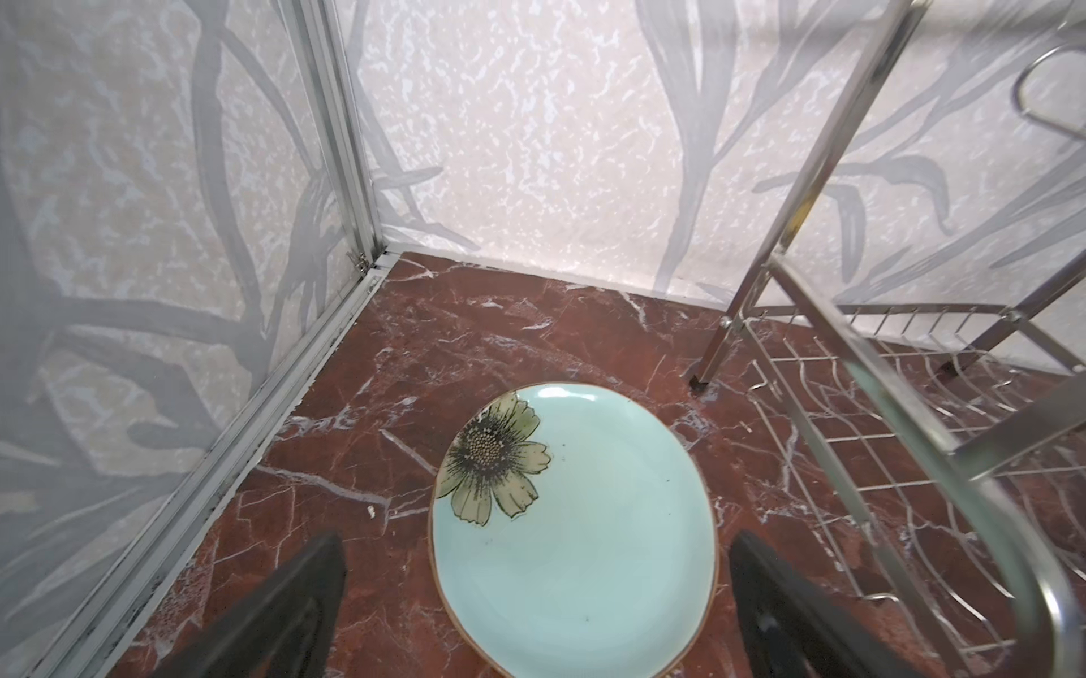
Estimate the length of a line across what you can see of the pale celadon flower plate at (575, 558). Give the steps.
True span: about 19.5 cm
Edge pixels: (429, 530), (715, 530)
Span in pixels = 715 - 429 = 286 px
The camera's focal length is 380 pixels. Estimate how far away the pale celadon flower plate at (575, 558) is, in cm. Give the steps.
Depth = focal length * true span / span in pixels = 380 * 19.5 / 286 = 25.9 cm
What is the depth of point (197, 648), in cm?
6.1
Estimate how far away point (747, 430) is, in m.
0.35
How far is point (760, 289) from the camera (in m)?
0.29
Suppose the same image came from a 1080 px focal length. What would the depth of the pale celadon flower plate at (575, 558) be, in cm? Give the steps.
Depth = focal length * true span / span in pixels = 1080 * 19.5 / 286 = 73.6 cm
